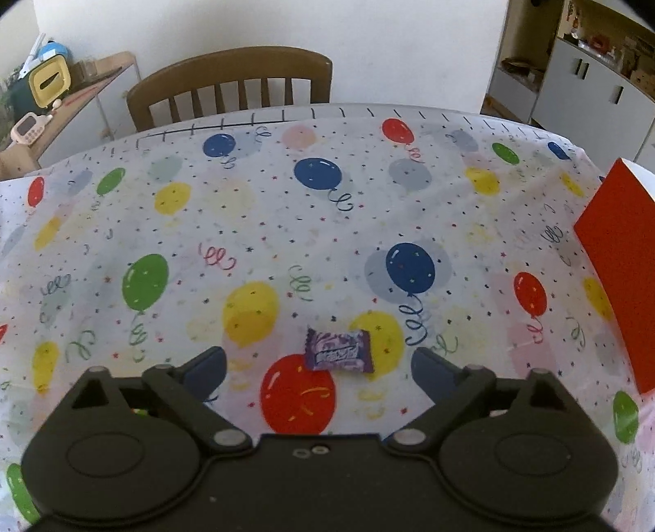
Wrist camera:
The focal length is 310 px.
**need width of the small purple candy at (338, 351)
In cm, please. Leave out the unit.**
2.2

**How long is the small purple candy at (338, 351) at its longest point? In cm, please. Leave out the unit.**
4.0

**What's farther from the viewpoint: the wooden chair at (231, 67) or the small purple candy at (338, 351)?**
wooden chair

**Along the viewing direction, how far away is the balloon tablecloth at (286, 213)? In cm, please. Leave out the unit.**
24.9

